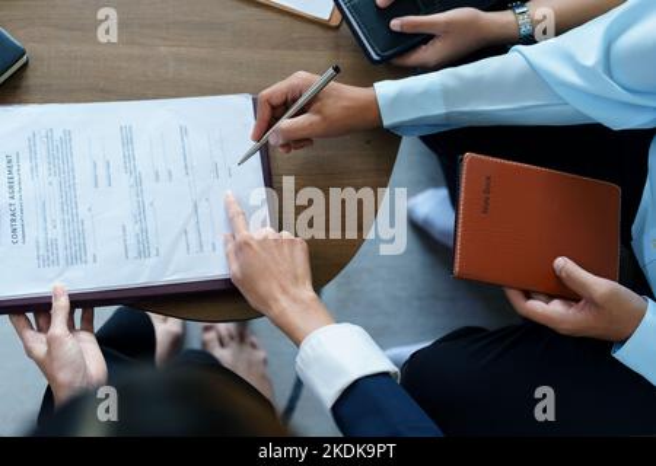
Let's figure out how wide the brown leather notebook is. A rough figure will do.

about 0.13 meters

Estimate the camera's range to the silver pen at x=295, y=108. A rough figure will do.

about 1.13 meters

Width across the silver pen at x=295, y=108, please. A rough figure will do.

about 0.01 meters

